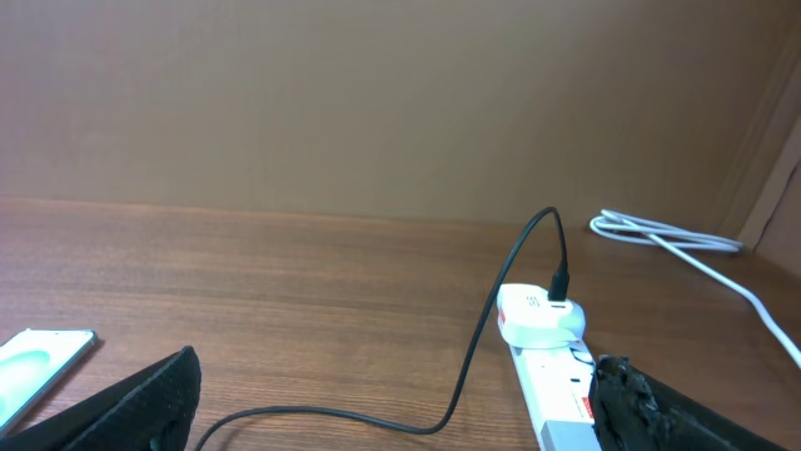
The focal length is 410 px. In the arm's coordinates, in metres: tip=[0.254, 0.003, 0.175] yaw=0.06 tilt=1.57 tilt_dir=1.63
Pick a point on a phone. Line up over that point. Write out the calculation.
Phone: at (40, 352)
Going straight down, the gripper lands: below the image
Gap right in the image ≈ -0.287 m
Gap up in the image ≈ 0.184 m
Image right, in the arm's axes = (cos(yaw), sin(yaw)) = (cos(0.06), sin(0.06)) = (0.998, 0.060)
Image up, in the arm's axes = (-sin(yaw), cos(yaw)) = (-0.060, 0.998)
Move = gap right × image right + gap up × image up = -0.287 × (0.998, 0.060) + 0.184 × (-0.060, 0.998) = (-0.297, 0.166) m
Target = tip + move = (0.254, 0.003) + (-0.297, 0.166) = (-0.043, 0.169) m
Distance to move = √((-0.297)² + 0.166²) = 0.340 m
Lined up before the move (within 0.02 m)? 0.340 ≥ 0.02, so no
